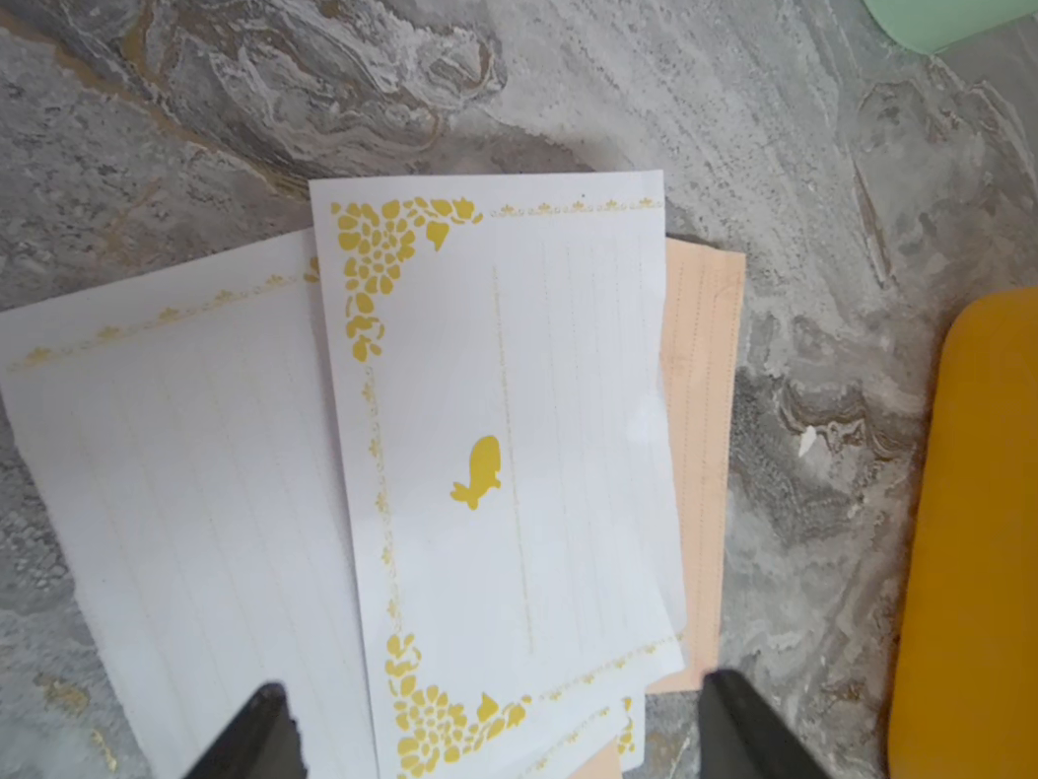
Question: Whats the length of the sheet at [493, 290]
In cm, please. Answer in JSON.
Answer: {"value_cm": 14.8}

